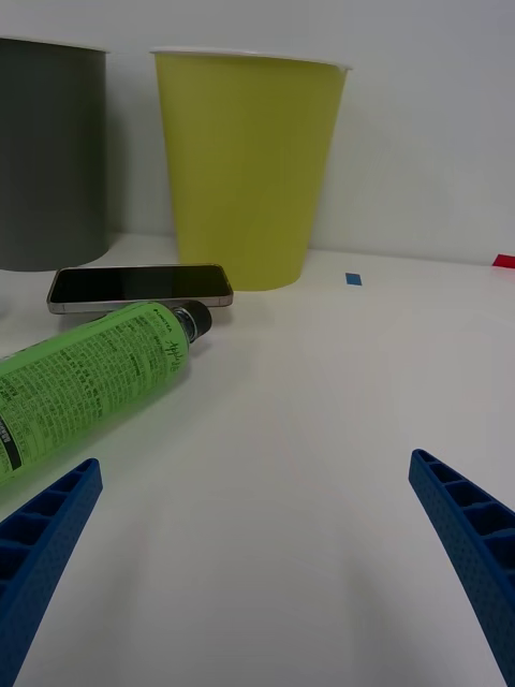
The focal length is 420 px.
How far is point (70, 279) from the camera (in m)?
0.394
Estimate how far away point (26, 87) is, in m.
0.393
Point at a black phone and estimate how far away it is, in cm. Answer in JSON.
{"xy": [140, 286], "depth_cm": 39.2}
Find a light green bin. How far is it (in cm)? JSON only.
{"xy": [248, 162], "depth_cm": 40.7}
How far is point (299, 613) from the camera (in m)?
0.192
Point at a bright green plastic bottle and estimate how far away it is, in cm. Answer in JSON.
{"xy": [87, 376], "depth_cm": 24.8}
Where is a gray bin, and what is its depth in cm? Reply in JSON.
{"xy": [49, 150], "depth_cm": 43.6}
